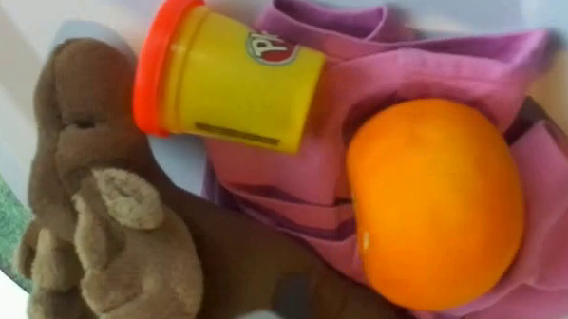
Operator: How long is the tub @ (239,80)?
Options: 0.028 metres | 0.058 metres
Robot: 0.058 metres
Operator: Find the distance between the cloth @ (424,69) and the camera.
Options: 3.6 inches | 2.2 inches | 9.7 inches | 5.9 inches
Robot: 9.7 inches
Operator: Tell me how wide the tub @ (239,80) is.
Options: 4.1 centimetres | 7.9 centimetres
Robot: 4.1 centimetres
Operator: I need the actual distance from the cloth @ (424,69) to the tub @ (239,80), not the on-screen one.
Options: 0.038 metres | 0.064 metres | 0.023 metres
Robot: 0.064 metres
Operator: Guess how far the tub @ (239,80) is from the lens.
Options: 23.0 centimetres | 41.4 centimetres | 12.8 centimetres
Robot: 23.0 centimetres
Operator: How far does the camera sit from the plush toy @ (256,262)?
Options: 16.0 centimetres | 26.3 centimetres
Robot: 26.3 centimetres
